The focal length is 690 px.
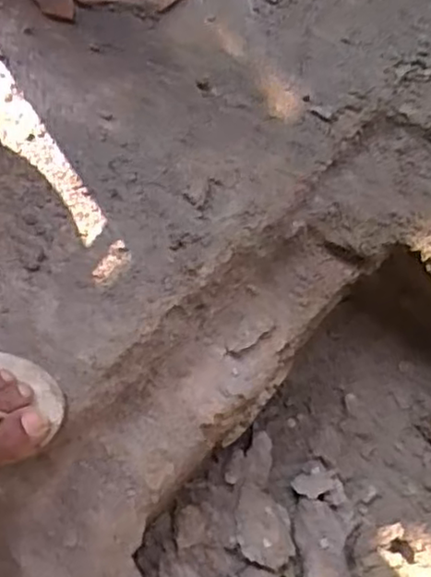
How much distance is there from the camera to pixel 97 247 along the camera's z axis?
2.005 ft

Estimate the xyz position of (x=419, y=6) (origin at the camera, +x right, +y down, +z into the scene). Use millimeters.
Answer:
(217, -301, 734)

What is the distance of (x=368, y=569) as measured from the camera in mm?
689

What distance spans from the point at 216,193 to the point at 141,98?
0.139 m

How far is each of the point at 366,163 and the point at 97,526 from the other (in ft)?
1.368

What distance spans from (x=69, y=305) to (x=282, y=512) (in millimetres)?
322

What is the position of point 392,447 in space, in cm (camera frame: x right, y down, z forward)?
(19.5, 17.4, 79.0)

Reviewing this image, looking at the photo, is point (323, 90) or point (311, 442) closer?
point (323, 90)

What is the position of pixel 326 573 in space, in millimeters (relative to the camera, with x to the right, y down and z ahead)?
(106, 274, 692)

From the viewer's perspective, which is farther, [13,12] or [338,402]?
[338,402]

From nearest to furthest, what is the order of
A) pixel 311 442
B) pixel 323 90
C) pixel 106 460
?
pixel 106 460
pixel 323 90
pixel 311 442

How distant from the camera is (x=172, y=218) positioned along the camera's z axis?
0.623 metres

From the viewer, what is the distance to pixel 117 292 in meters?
0.592

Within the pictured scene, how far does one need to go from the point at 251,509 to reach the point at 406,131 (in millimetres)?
407

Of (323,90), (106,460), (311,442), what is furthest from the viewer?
(311,442)

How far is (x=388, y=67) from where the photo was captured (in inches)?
27.37

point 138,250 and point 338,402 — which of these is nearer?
point 138,250

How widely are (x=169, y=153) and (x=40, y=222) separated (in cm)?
13.9

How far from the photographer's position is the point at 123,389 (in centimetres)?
58.9

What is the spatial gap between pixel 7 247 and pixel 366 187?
34.9 centimetres

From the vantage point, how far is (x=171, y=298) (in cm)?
59.2

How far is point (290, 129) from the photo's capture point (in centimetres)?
66.7

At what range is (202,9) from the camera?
0.740 meters
